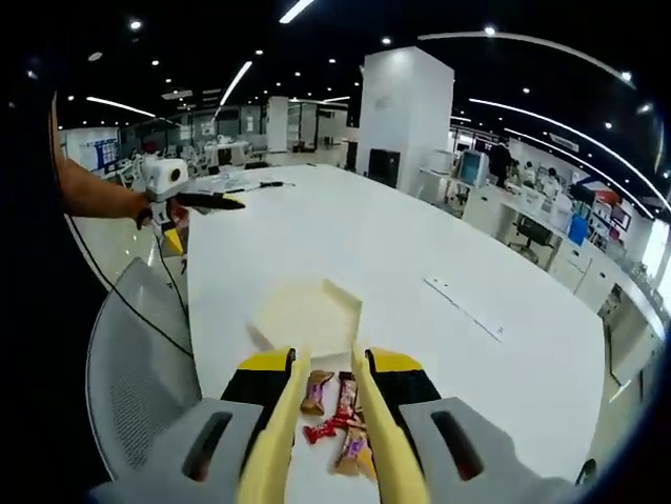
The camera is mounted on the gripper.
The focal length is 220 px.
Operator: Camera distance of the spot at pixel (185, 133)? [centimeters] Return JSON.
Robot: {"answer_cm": 482.9}
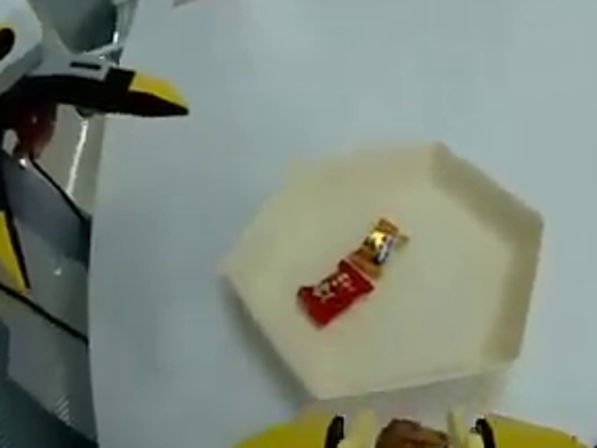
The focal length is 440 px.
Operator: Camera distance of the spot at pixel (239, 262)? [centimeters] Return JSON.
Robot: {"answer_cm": 30.6}
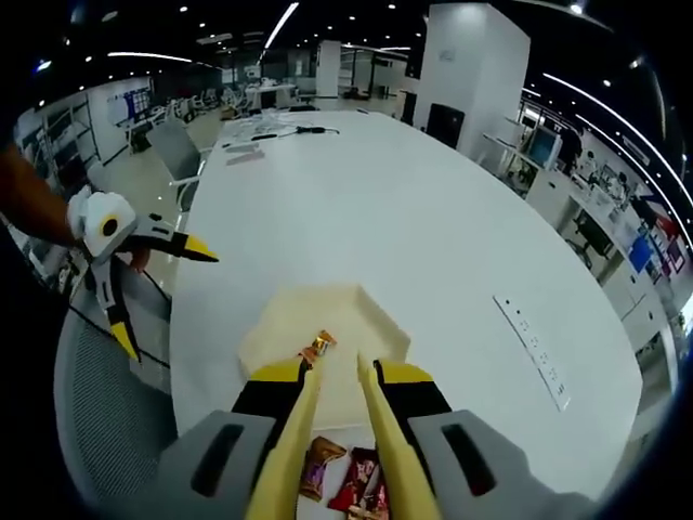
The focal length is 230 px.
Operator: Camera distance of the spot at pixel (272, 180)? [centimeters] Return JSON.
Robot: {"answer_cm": 61.4}
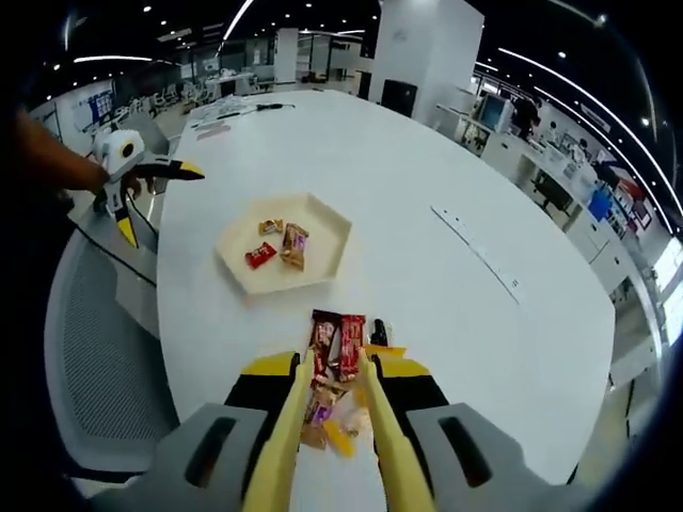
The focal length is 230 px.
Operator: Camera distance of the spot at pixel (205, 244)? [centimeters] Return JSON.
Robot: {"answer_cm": 35.2}
